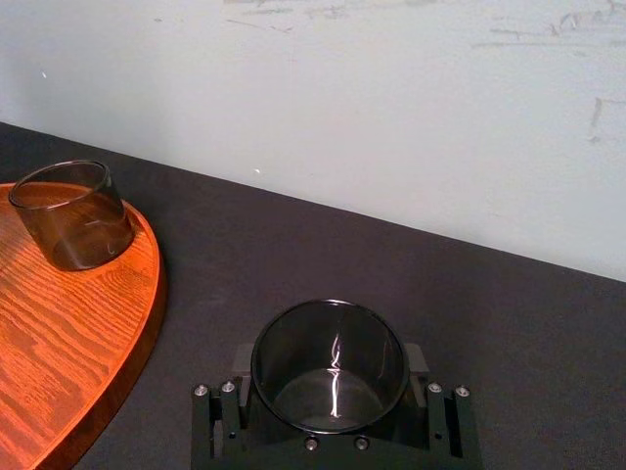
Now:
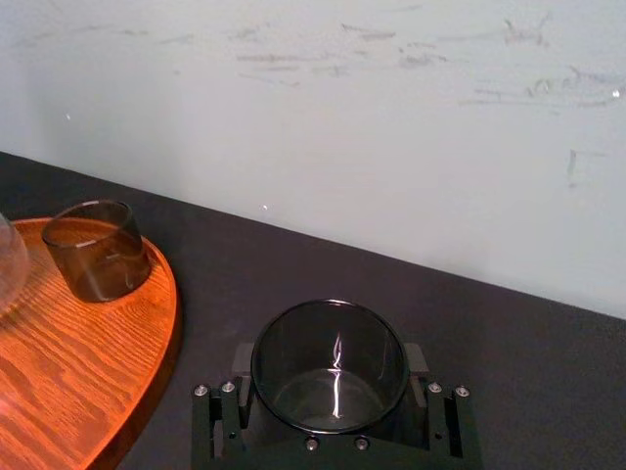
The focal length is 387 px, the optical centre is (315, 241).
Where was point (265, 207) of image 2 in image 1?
[258, 170]
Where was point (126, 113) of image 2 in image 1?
[106, 68]
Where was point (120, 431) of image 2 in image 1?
[95, 407]
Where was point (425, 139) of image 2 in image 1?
[432, 90]
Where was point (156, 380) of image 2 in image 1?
[136, 352]
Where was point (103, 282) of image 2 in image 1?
[81, 250]
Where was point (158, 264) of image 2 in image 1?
[142, 231]
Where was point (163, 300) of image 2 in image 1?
[146, 267]
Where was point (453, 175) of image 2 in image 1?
[462, 131]
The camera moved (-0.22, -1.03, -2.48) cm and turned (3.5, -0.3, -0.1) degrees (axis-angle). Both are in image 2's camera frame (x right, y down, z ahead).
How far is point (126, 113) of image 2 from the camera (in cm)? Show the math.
In image 1: (106, 68)
Lens distortion: small
Corrected for the turn = (106, 68) rotated by (-3.5, 0.3, 0.1) degrees = (114, 96)
Parallax in y = 96 - 113 = -17 px
Pixels from centre = 96 - 241 = -145 px
Depth = (focal length * move down - pixels from centre * move ahead) / parallax = (387 * (-1.03) - (-145) * (-2.48)) / (-17) = (-398.61 - 359.6) / (-17) = -758.21 / (-17) = 44.6 cm
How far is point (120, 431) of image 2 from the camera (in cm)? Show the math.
In image 1: (95, 407)
Lens distortion: small
Corrected for the turn = (95, 407) rotated by (-3.5, 0.3, 0.1) degrees = (91, 435)
Parallax in x = 91 - 120 = -29 px
Pixels from centre = 91 - 315 = -224 px
Depth = (focal length * move right - pixels from centre * move ahead) / parallax = (387 * (-0.22) - (-224) * (-2.48)) / (-29) = (-85.14 - 555.52) / (-29) = -640.66 / (-29) = 22.1 cm
